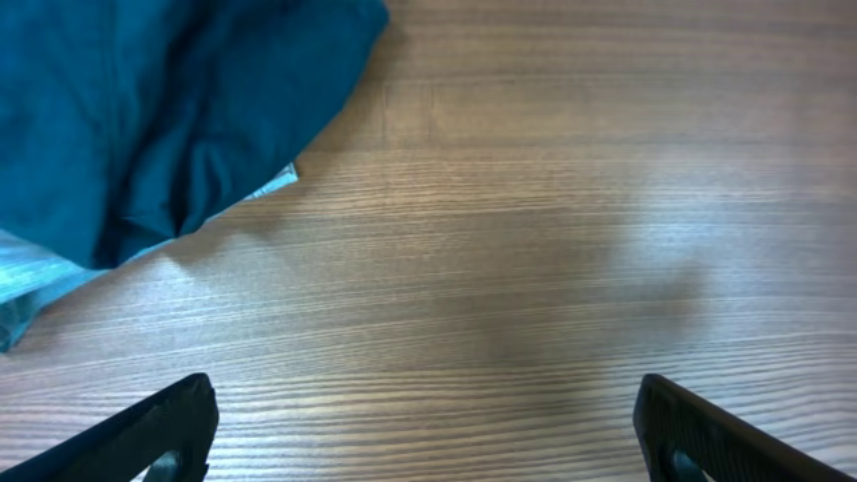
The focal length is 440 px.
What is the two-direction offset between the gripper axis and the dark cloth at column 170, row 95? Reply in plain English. Aligning the claw with the dark cloth at column 170, row 95 in gripper coordinates takes 13.4 cm to the left and 4.2 cm up.
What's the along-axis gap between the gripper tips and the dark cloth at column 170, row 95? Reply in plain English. Along the tool axis, the dark cloth at column 170, row 95 sits beyond the tool tip by 16.3 cm.
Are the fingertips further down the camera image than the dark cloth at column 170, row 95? Yes.
